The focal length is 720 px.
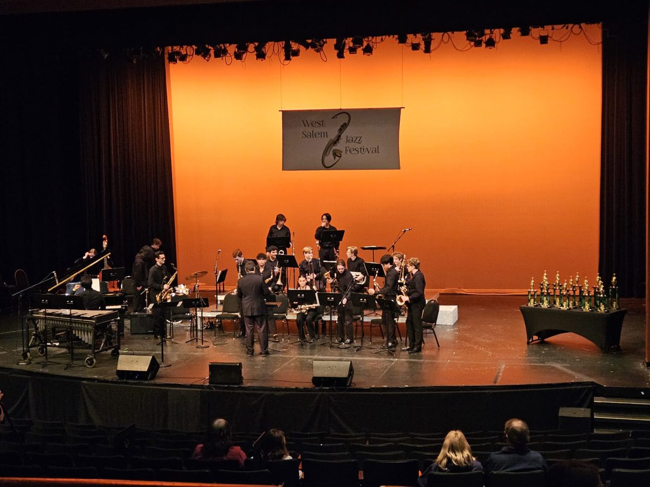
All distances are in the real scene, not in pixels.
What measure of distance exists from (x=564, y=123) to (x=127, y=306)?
31.5 feet

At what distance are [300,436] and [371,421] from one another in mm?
1343

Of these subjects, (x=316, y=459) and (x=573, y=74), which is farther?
(x=573, y=74)

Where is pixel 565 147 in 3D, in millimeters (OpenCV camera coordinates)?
(5028, -1996, 15133)

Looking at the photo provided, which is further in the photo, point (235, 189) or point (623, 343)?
point (235, 189)

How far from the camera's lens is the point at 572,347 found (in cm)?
1086

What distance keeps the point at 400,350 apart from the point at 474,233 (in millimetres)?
5570

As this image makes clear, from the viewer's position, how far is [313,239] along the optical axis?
1647 centimetres

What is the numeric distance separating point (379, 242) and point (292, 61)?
4.49 metres

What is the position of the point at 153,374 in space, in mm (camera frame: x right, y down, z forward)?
(-2277, 1732, 9594)

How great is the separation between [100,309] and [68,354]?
2.99ft

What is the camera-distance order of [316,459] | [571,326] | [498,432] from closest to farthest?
[316,459] < [498,432] < [571,326]

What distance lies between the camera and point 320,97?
16.0 m

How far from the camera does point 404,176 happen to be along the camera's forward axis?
16.0 metres

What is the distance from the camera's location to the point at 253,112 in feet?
54.3

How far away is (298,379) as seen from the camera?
9414mm

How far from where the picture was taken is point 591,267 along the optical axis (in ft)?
49.4

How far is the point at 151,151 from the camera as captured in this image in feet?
54.7

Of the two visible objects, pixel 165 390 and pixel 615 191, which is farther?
pixel 615 191

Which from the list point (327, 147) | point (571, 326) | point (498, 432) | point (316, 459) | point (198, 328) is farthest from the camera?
point (327, 147)

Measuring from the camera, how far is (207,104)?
16.8 metres

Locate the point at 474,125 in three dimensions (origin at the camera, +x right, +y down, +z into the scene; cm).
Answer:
(320, -254, 1555)

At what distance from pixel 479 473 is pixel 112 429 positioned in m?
4.58
